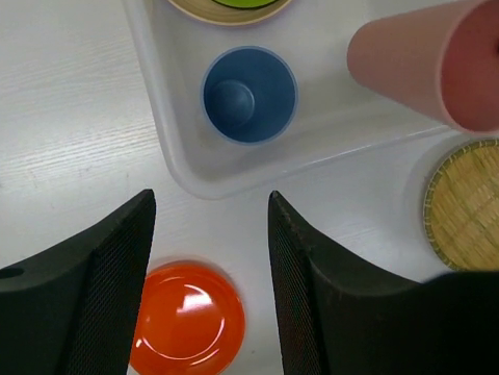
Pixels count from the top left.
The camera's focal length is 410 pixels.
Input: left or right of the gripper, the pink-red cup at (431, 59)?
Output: right
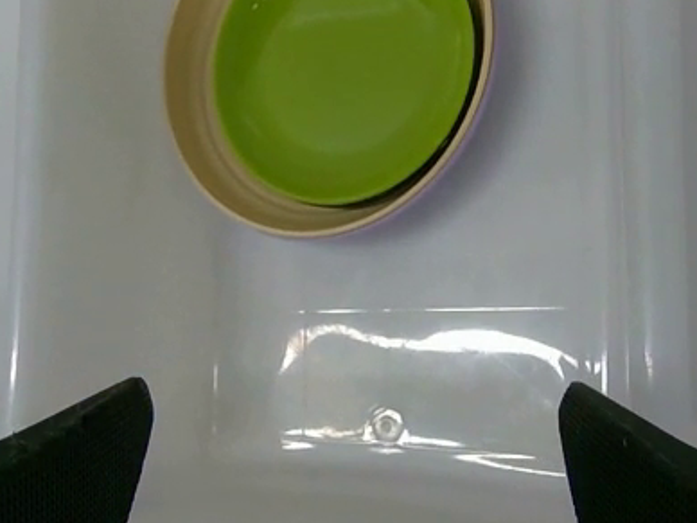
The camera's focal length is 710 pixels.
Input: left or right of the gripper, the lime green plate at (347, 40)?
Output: left
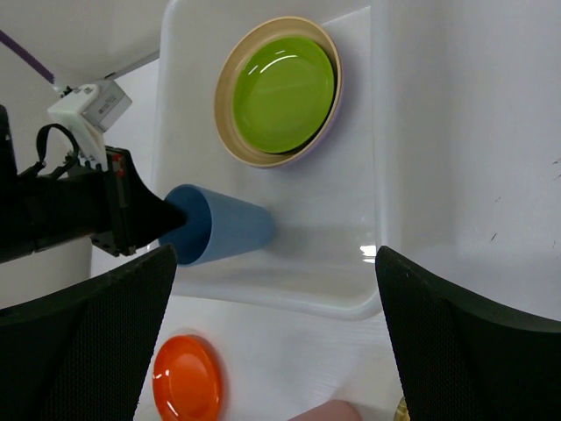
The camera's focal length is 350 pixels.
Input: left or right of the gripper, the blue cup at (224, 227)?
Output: left
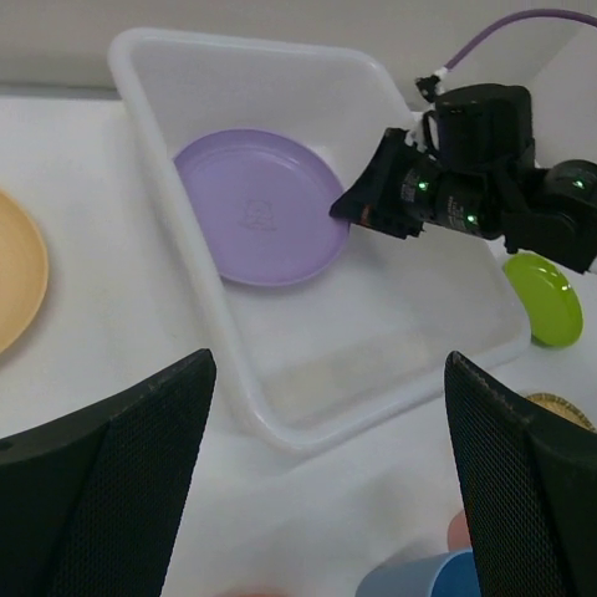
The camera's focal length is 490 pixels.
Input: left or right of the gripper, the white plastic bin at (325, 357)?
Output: left
